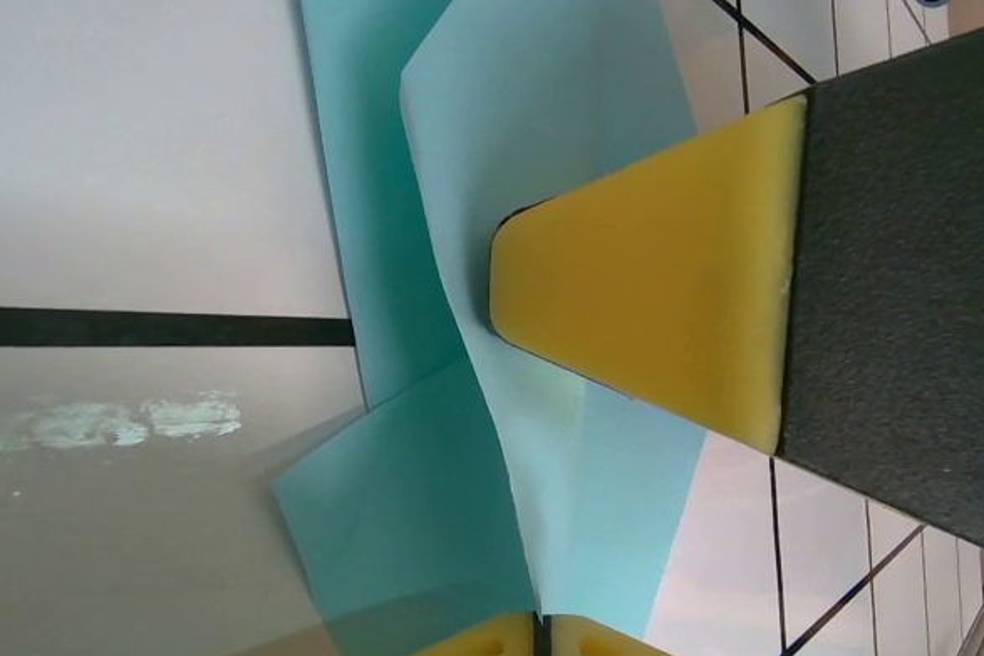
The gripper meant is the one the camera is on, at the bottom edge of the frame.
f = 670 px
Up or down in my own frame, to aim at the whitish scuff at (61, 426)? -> Go up to aim at the whitish scuff at (61, 426).
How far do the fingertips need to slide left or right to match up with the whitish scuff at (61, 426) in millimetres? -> 51 mm left.
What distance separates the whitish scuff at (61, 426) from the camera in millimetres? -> About 69 mm from the camera.
